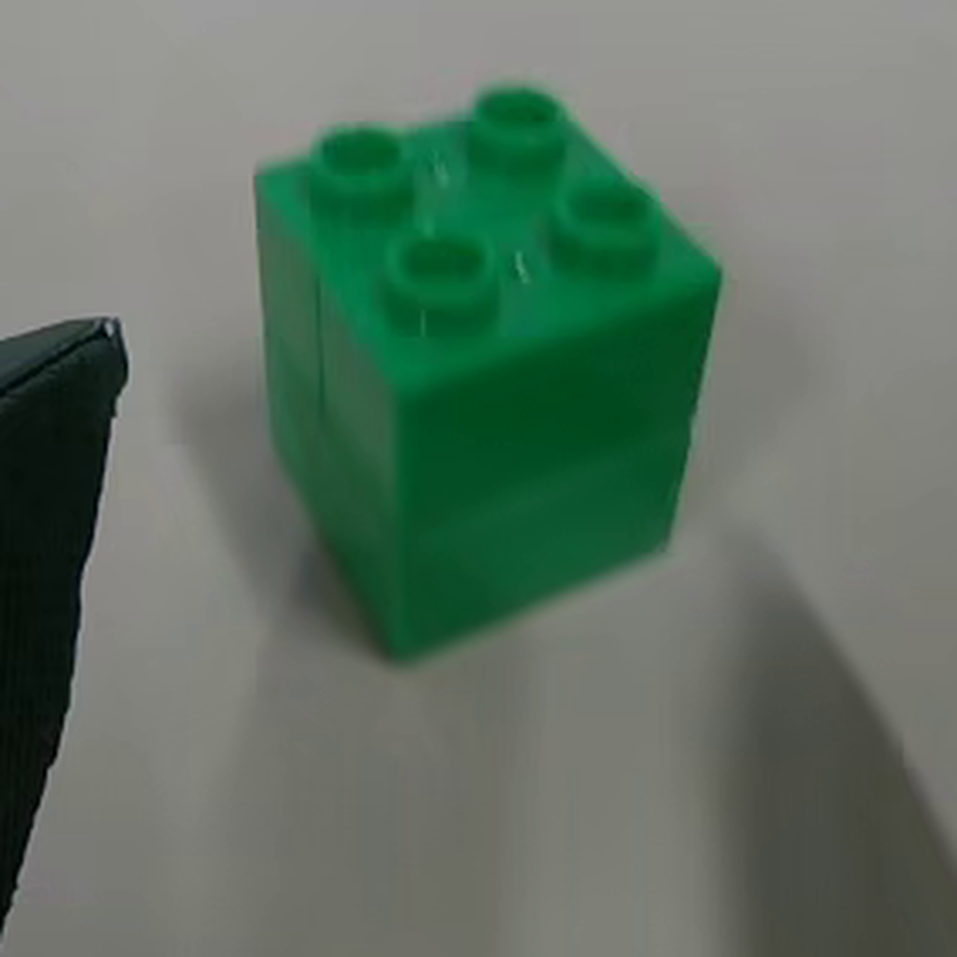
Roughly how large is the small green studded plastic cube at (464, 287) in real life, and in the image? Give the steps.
True size ≈ 4.5 cm
Edge pixels: (393, 129), (595, 573)
Size in pixels = √((595 − 393)² + (573 − 129)²) = 488 px
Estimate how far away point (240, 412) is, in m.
0.14
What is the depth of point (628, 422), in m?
0.11
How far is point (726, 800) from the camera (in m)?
0.11
